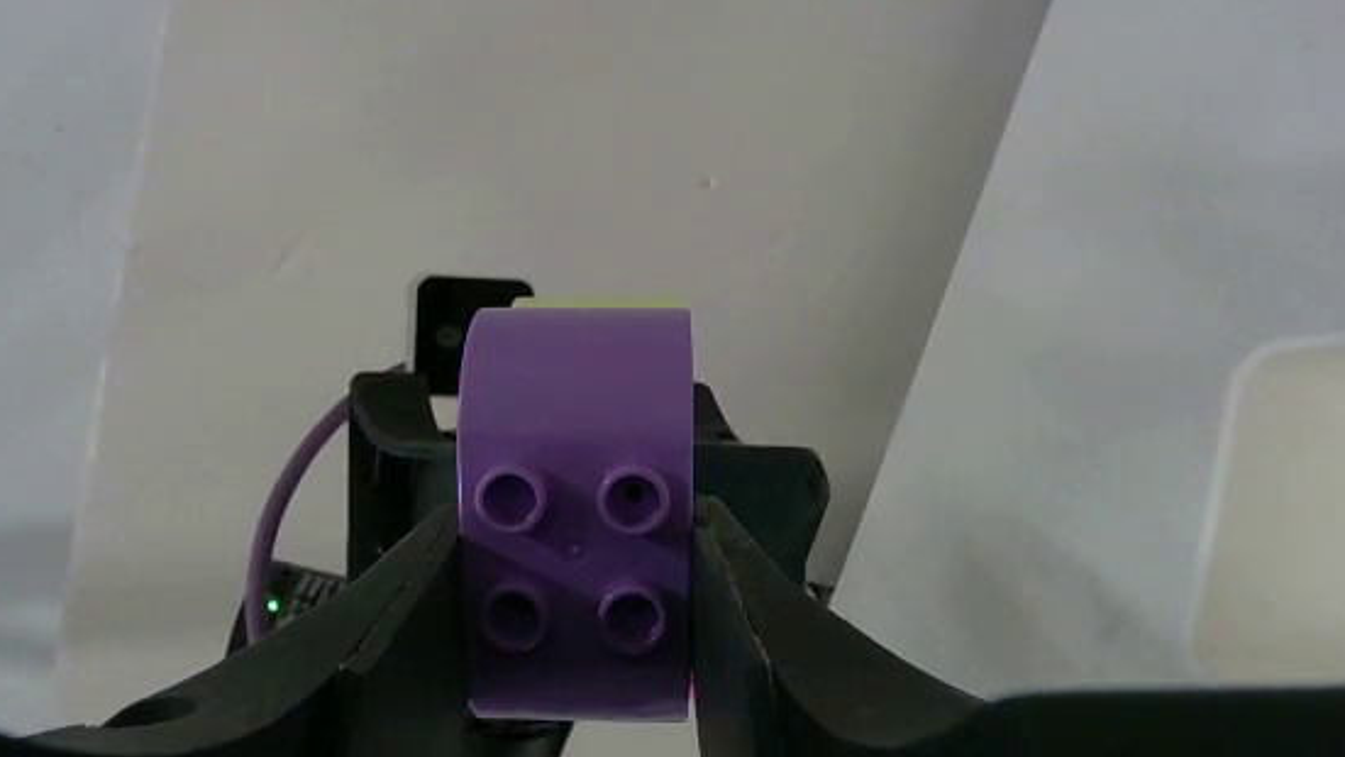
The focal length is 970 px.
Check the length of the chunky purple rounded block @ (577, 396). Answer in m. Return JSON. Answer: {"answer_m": 0.056}
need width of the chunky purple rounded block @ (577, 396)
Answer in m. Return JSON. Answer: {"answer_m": 0.030}
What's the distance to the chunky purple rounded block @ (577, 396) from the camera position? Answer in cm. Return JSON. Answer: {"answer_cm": 13.0}
